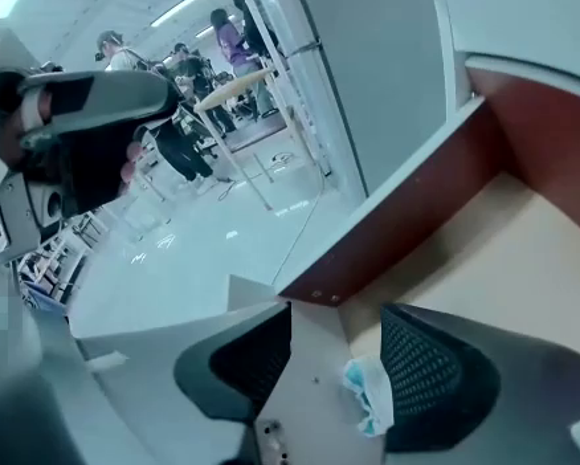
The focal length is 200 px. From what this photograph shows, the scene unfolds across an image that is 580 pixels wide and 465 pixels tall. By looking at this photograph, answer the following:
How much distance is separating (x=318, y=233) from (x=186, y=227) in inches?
52.69

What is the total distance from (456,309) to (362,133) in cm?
52.2

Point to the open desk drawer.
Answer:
(550,270)

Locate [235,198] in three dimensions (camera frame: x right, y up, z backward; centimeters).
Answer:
(-45.2, 27.3, -163.5)

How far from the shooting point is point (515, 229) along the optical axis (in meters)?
0.113

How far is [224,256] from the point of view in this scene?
4.218 ft

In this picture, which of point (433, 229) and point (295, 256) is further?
point (295, 256)

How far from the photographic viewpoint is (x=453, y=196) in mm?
155

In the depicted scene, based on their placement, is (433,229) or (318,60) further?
(318,60)

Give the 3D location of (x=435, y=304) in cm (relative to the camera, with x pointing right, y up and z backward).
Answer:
(14.3, -7.9, -16.6)

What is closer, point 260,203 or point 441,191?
point 441,191

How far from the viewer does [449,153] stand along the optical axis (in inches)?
4.73

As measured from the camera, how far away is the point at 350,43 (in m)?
0.336

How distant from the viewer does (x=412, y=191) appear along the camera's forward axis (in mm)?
145

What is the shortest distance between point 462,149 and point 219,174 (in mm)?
2259

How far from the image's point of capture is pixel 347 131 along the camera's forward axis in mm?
511

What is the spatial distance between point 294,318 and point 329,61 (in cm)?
53.3

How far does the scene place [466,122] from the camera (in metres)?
0.101
